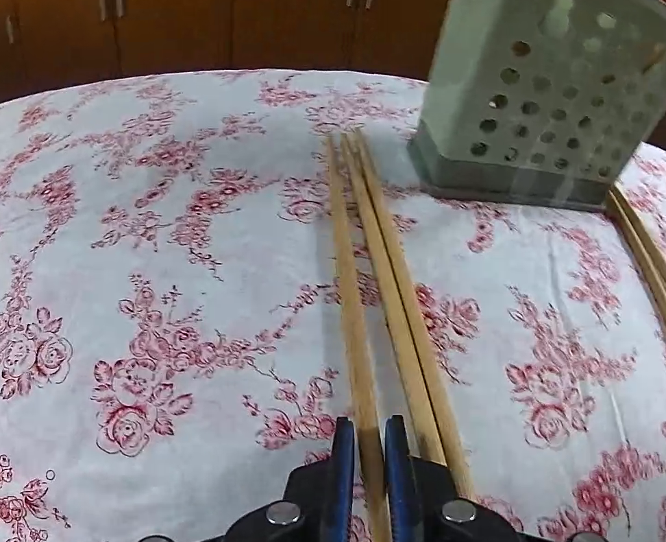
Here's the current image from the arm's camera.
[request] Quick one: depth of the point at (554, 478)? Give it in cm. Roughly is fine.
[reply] 12 cm.
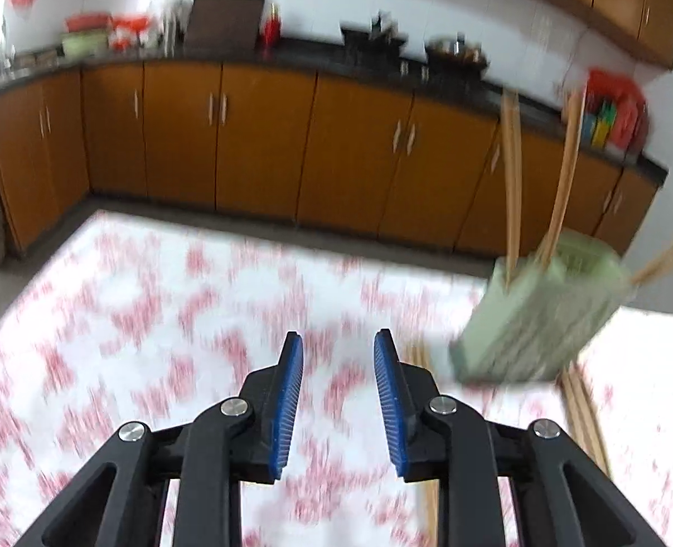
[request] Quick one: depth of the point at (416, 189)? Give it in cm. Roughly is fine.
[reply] 139 cm.
